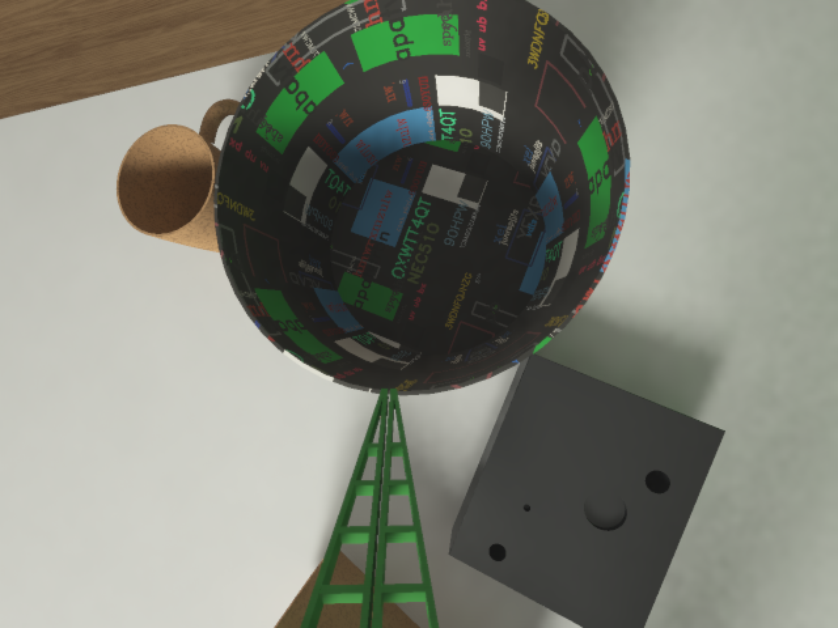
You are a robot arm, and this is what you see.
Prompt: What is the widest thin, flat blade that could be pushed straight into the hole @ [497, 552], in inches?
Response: 0.4

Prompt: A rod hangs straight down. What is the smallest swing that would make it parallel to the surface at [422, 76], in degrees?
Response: 6

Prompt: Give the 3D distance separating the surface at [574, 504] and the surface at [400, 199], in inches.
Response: 9.9

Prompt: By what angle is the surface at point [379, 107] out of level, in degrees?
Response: 84

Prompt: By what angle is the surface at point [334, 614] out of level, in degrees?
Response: 90

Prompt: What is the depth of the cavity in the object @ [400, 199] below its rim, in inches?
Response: 4.5

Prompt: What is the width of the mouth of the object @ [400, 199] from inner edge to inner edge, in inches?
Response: 7.7

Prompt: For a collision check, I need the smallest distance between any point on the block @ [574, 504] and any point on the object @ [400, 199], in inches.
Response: 0.6

